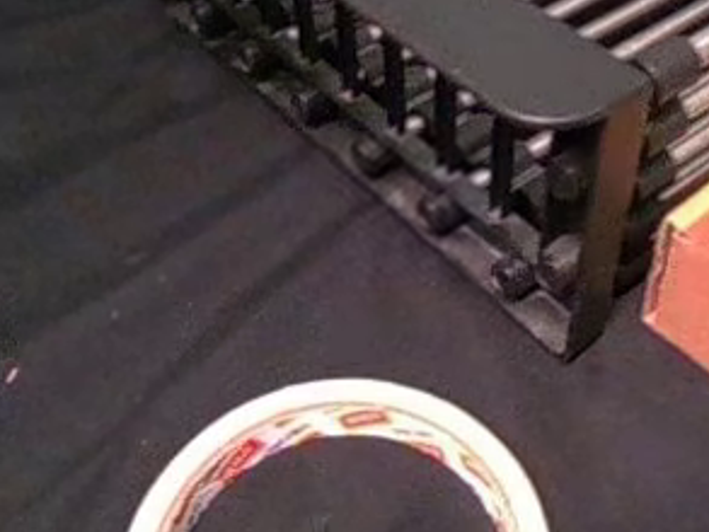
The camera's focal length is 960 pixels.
Tell me how far into the scene the spot at pixel (444, 124) sits, measured from the camera. (in m) Format: JSON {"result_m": 0.260}
From the camera, how far is the spot at pixel (637, 238) in m? Format: JSON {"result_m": 0.237}
The spot at pixel (272, 436) closer than 0.1 m to the lens? Format: JSON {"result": false}
Along the viewing direction, how far away is the spot at pixel (545, 107) in m? Format: JSON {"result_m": 0.182}
How far does the camera sit from the spot at pixel (277, 317) in m? Format: JSON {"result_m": 0.267}
What's the distance from my viewpoint to the spot at pixel (540, 59) in m? Format: JSON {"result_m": 0.192}
